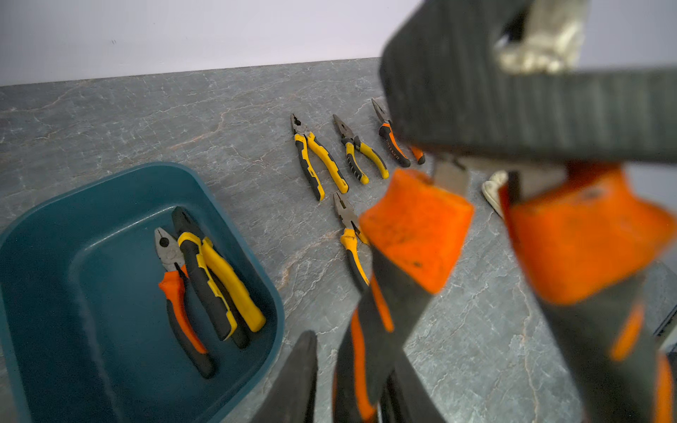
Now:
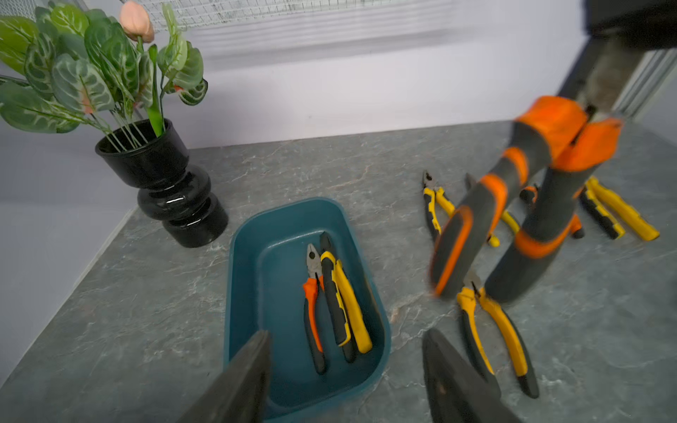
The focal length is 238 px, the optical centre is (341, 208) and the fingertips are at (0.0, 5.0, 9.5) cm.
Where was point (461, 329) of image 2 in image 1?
[348, 268]
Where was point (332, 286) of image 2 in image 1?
[200, 274]
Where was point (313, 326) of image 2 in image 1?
[186, 328]
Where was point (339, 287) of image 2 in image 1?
[212, 270]
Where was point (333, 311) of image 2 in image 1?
[208, 303]
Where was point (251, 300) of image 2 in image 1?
[73, 332]
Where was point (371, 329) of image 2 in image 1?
[261, 302]
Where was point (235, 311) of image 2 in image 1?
[33, 365]
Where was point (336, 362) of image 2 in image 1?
[227, 354]
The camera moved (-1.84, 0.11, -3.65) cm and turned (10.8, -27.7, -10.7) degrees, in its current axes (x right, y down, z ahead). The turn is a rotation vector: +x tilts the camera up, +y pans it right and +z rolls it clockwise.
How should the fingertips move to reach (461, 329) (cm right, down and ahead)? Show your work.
In image 1: (348, 268)
Lens distortion: small, but non-square pixels can throw off triangulation
Depth by eye ~ 29.0 cm
Right of the camera ~ 14.6 cm
Down from the camera ~ 13.9 cm
From the fingertips = (right, down, depth) - fingertips = (14.6, 13.9, 29.0) - (0.0, 5.0, 9.5) = (14.6, 8.9, 19.5) cm
Between the fingers? no
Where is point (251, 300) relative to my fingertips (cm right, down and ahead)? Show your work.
In image 1: (73, 332)
Lens distortion: small
Without the rotation = (73, 332) rotated by (-10.8, 27.7, 10.7) degrees = (225, 311)
Disparity in x = 225 - 251 = -26 px
Pixels from centre = 225 - 341 = -116 px
Depth = (focal length * move right - pixels from centre * move ahead) / disparity = (238 * (-1.84) - (-116) * (-3.65)) / (-26) = (-437.92 - 423.4) / (-26) = -861.32 / (-26) = 33.1 cm
Right of the camera ~ -12.5 cm
Down from the camera ~ 12.0 cm
From the fingertips = (right, down, depth) - fingertips = (-12.5, 12.0, 33.1) - (0.0, 5.0, 9.5) = (-12.5, 7.0, 23.6) cm
Between the fingers? no
